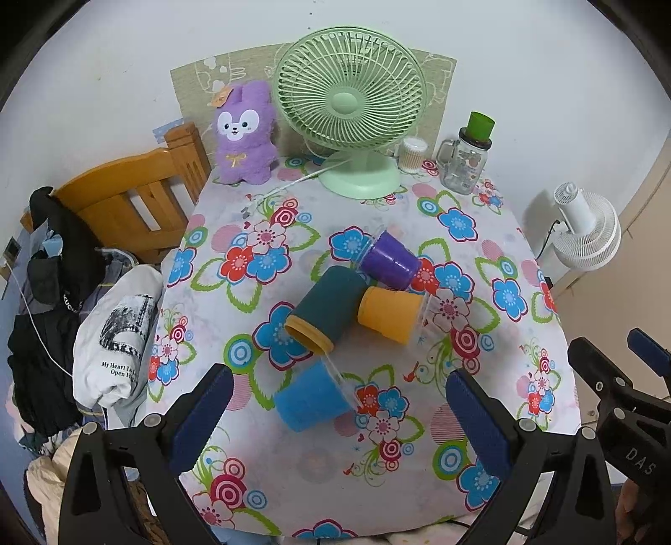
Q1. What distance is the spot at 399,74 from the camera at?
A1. Its depth is about 9.0 inches.

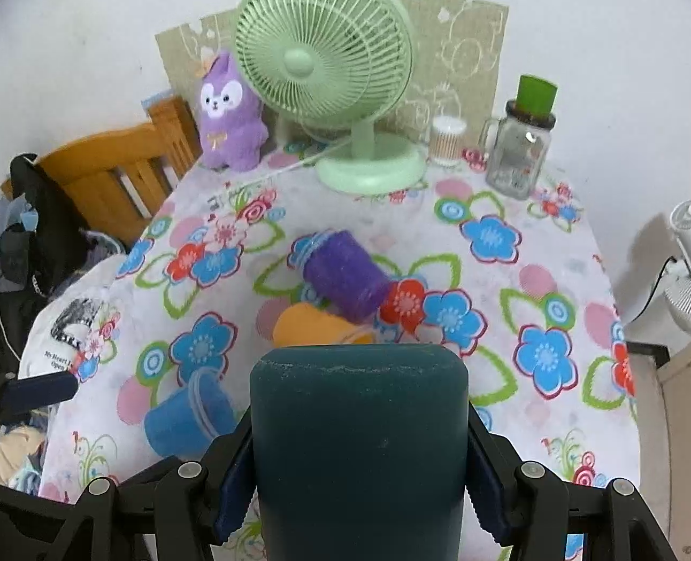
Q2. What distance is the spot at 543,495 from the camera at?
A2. Its depth is about 2.2 inches.

